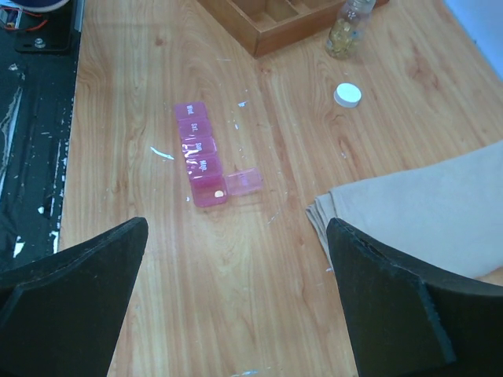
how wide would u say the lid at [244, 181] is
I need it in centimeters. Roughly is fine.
approx. 3 centimeters
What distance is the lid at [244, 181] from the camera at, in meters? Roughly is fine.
approx. 0.35 meters
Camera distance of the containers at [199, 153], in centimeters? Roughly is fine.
approx. 36 centimeters
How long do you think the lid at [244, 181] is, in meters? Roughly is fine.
approx. 0.04 meters
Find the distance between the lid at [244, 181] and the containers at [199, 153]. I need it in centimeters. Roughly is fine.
approx. 6 centimeters
